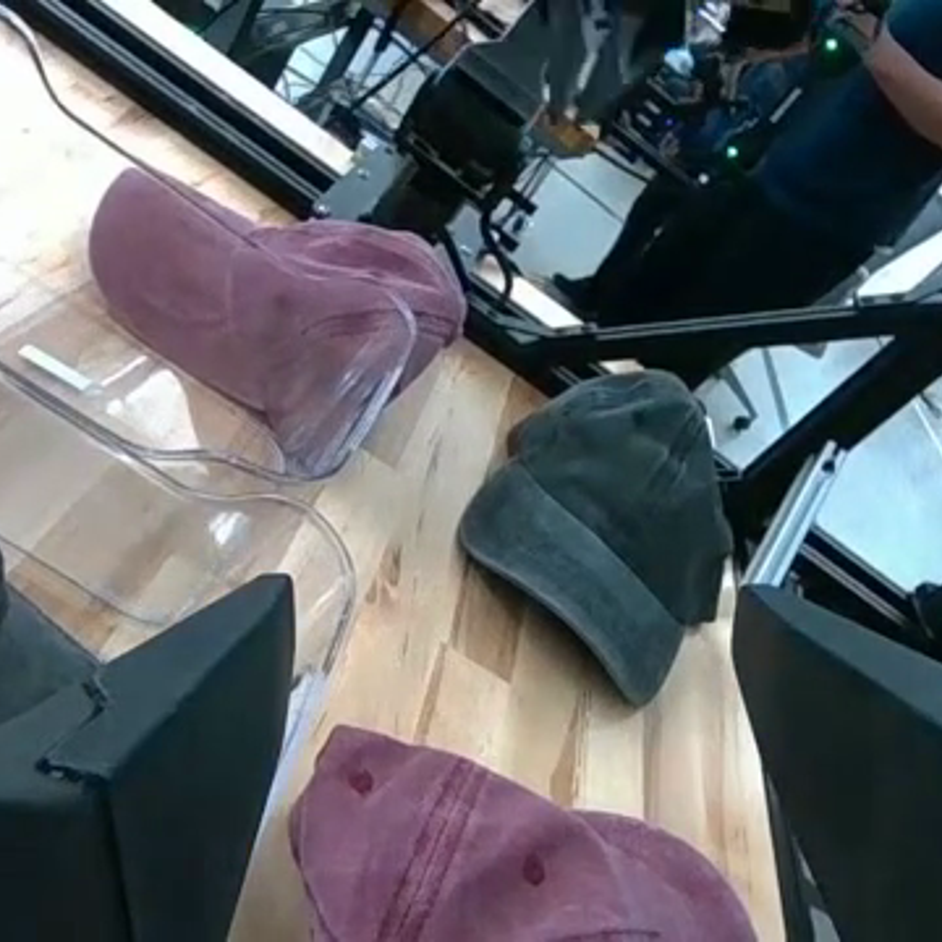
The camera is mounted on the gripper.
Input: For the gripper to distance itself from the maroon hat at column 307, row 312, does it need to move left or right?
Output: right
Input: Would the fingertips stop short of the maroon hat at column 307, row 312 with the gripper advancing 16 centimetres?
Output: Yes
